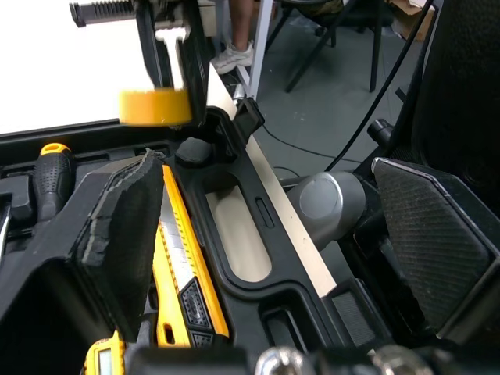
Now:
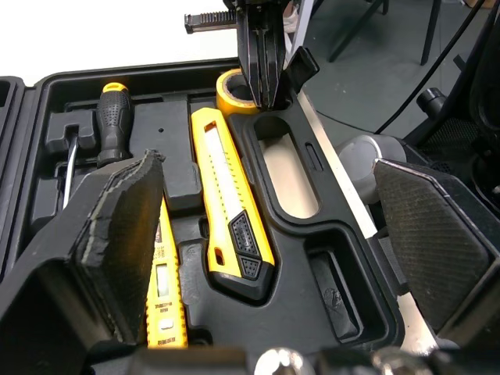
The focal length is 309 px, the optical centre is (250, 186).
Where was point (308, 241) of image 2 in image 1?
[262, 305]
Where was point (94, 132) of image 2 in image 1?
[29, 200]
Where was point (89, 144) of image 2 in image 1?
[24, 214]
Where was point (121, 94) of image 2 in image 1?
[61, 156]
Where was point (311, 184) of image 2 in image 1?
[263, 241]
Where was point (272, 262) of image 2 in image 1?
[226, 334]
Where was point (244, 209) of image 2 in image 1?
[194, 276]
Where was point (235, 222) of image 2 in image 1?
[185, 291]
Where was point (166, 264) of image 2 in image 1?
[109, 349]
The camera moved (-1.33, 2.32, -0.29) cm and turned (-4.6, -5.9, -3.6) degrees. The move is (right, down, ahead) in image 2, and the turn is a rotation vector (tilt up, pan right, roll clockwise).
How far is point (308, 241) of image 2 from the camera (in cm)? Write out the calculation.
Match in image 1: (262, 305)
Lens distortion: small
Corrected for the turn = (262, 305) rotated by (4.6, 5.9, 3.6) degrees = (287, 280)
Parallax in y = 280 - 241 = 39 px
Pixels from centre = 280 - 186 = 94 px
Depth = (focal length · move down - pixels from centre · move ahead) / parallax = (309 · 2.32 - 94 · (-0.29)) / 39 = (716.88 - (-27.26)) / 39 = 744.14 / 39 = 19.1 cm
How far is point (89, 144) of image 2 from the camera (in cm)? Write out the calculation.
Match in image 1: (24, 214)
Lens distortion: small
Corrected for the turn = (24, 214) rotated by (4.6, 5.9, 3.6) degrees = (70, 176)
Parallax in y = 176 - 144 = 32 px
Pixels from centre = 176 - 186 = -10 px
Depth = (focal length · move down - pixels from centre · move ahead) / parallax = (309 · 2.32 - (-10) · (-0.29)) / 32 = (716.88 - 2.9) / 32 = 713.98 / 32 = 22.3 cm
